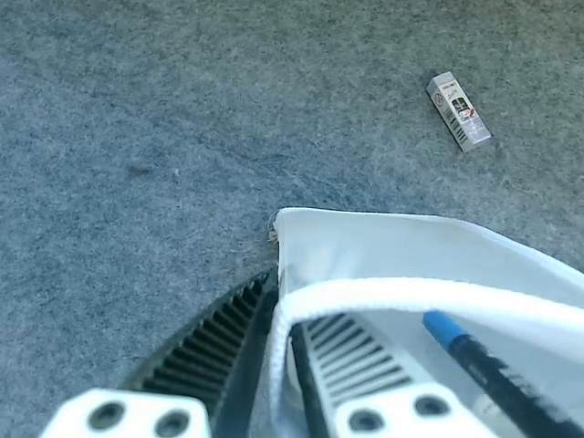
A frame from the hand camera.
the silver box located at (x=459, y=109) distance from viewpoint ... 0.295 meters
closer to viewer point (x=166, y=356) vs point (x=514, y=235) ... point (x=166, y=356)
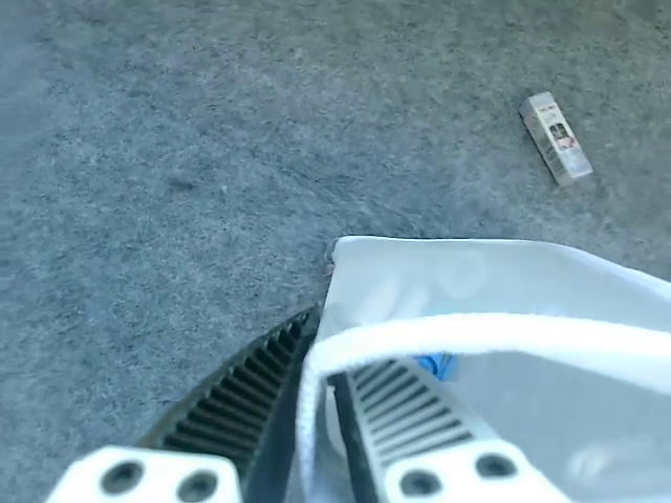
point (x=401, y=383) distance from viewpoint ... 0.102 meters
